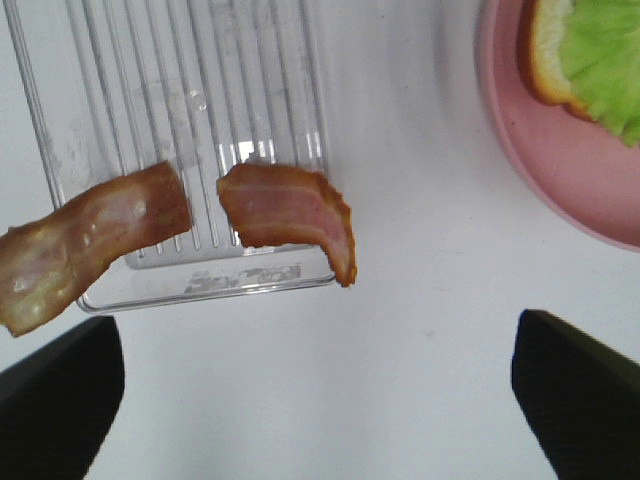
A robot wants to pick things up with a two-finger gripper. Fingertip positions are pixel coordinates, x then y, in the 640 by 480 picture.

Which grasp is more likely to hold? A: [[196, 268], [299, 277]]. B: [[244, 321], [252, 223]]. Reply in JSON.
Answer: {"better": "B", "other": "too_narrow"}

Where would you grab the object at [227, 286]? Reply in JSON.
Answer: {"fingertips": [[242, 248], [250, 296]]}

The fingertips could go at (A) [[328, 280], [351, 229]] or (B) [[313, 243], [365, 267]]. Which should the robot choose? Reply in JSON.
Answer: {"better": "B", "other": "finger_hits_object"}

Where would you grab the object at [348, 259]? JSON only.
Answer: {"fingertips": [[307, 230], [373, 220]]}

